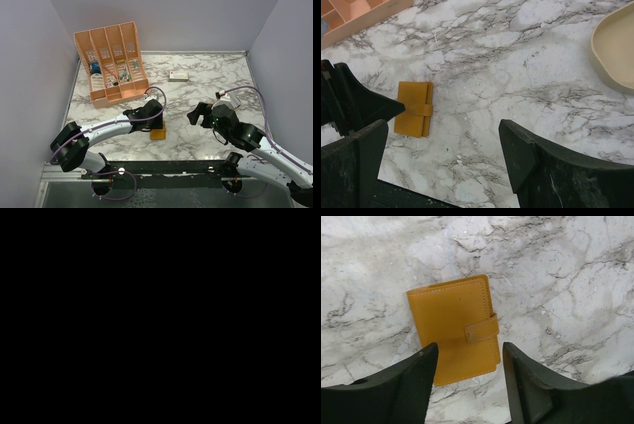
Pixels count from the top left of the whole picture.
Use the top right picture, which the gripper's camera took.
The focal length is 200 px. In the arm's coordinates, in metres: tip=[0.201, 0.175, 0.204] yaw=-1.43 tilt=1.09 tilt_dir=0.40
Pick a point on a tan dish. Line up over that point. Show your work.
Tan dish: pixel (619, 47)
Where the gripper would land: (502, 126)
Gap right in the picture ≈ 0.163 m
Gap up in the picture ≈ 0.100 m
Picture right, in the arm's axes = (cos(yaw), sin(yaw)) = (cos(-1.43), sin(-1.43)) = (0.140, -0.990)
Picture up, in the arm's axes = (-sin(yaw), cos(yaw)) = (0.990, 0.140)
Move = gap right × picture right + gap up × picture up = 0.163 × (0.140, -0.990) + 0.100 × (0.990, 0.140) = (0.122, -0.147) m
New position = tip + move = (0.201, 0.175) + (0.122, -0.147) = (0.323, 0.028) m
Length of the move = √(0.122² + (-0.147)²) = 0.191 m
Already lined up (within 0.02 m)? 0.191 ≥ 0.02, so no
